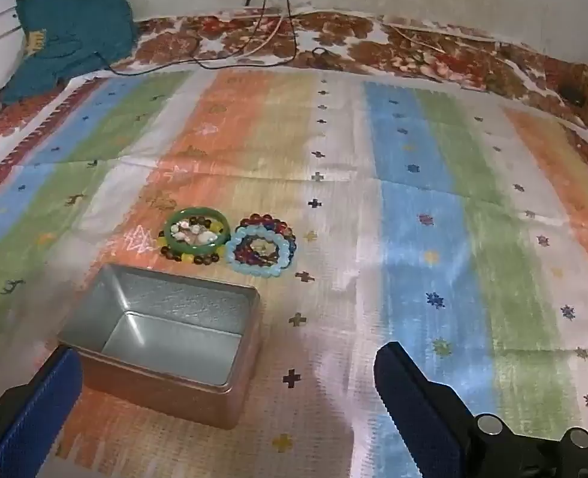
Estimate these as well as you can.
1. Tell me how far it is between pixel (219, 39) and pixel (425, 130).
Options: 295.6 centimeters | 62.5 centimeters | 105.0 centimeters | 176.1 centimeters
62.5 centimeters
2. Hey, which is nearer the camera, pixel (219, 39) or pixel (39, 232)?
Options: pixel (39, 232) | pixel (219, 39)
pixel (39, 232)
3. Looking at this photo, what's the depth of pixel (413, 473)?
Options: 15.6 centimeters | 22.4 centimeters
22.4 centimeters
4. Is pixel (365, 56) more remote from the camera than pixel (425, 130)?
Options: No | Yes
Yes
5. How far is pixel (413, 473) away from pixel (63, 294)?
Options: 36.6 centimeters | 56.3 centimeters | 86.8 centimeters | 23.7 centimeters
36.6 centimeters
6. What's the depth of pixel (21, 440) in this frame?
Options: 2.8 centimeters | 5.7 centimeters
5.7 centimeters
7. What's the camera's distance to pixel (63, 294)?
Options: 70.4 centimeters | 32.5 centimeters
32.5 centimeters
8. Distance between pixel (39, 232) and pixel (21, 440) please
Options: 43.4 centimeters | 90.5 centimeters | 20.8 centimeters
43.4 centimeters
